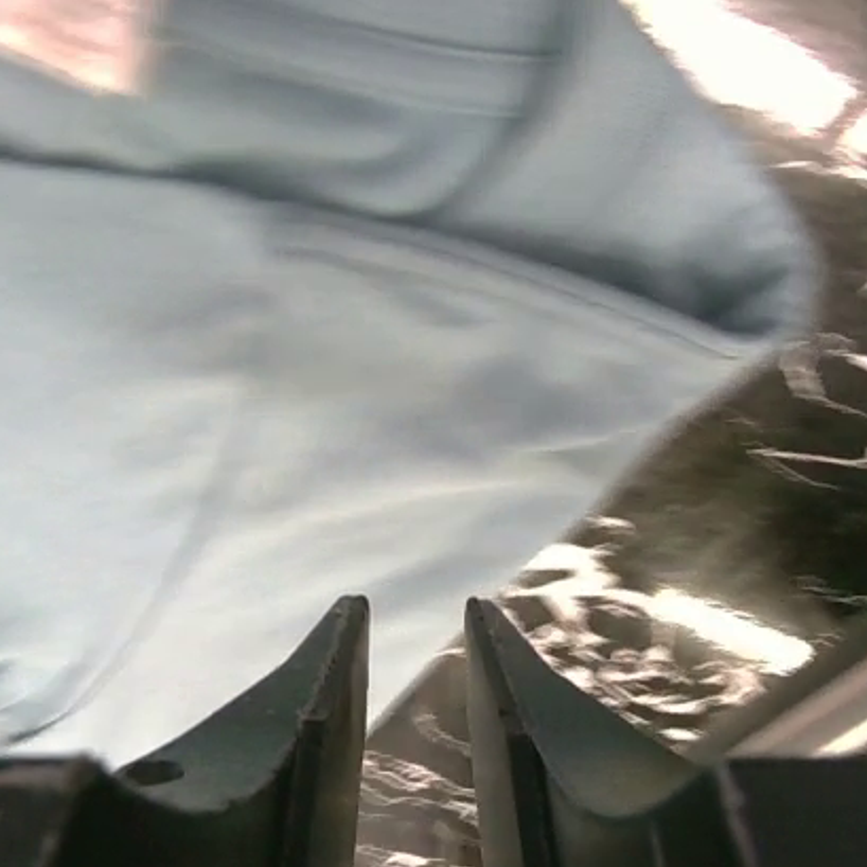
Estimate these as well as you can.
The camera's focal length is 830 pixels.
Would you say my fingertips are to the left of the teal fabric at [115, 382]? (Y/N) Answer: N.
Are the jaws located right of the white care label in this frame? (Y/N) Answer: Y.
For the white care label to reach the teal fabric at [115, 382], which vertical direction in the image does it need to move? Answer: down
